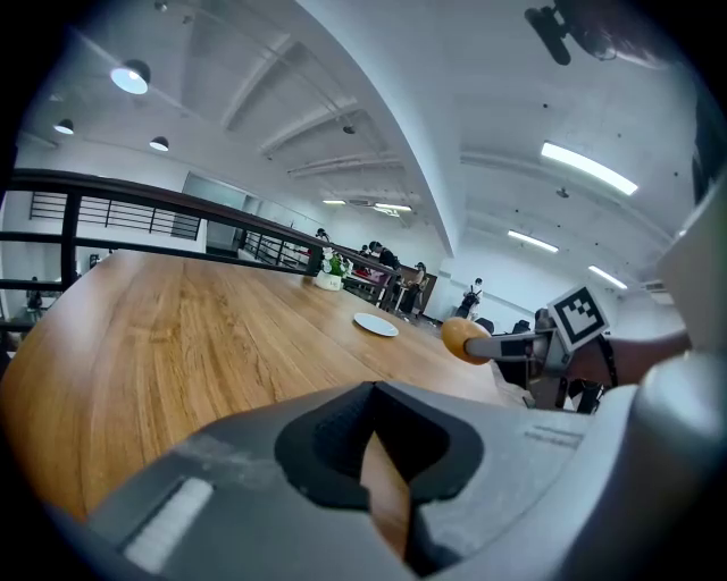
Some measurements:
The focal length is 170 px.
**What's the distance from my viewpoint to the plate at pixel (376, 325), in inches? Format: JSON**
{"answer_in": 21.8}

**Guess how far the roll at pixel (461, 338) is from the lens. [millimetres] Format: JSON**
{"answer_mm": 227}

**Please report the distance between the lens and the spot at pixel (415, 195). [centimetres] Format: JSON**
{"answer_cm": 432.1}

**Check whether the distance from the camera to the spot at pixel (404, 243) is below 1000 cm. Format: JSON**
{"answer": true}

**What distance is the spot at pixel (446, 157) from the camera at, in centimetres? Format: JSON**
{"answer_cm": 200.5}

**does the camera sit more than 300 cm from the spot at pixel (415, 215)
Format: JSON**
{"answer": true}

